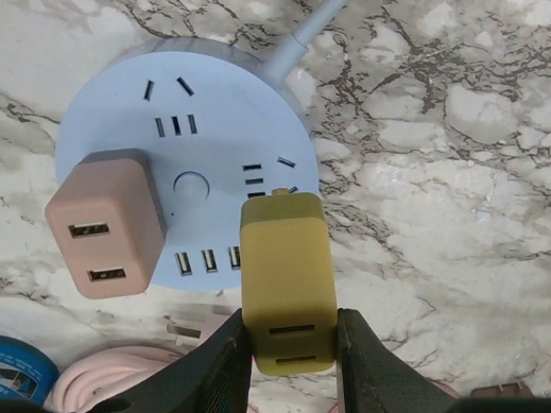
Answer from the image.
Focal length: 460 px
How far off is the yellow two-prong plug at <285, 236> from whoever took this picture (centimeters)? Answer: 13.5
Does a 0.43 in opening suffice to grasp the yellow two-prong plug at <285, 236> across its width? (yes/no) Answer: no
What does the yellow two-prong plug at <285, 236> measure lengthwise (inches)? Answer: 2.2
